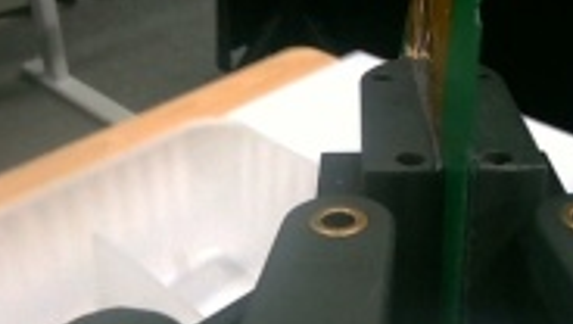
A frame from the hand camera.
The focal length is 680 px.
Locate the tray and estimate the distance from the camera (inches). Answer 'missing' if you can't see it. x=1, y=275, 12.8 inches
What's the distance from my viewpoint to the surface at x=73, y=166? About 21.1 inches.
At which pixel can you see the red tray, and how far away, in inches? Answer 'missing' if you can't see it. missing
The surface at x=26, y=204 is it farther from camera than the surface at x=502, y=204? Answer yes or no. Yes.
